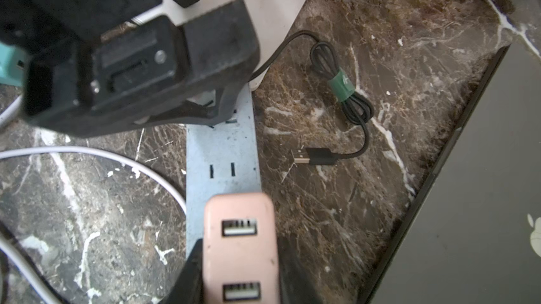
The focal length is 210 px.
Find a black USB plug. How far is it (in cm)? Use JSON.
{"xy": [315, 156], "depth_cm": 16.9}
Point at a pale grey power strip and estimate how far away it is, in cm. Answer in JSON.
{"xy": [221, 147], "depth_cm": 12.7}
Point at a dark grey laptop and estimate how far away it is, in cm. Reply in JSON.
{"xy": [465, 263], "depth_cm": 16.9}
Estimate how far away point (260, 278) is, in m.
0.07
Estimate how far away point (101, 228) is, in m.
0.15
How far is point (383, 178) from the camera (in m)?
0.19
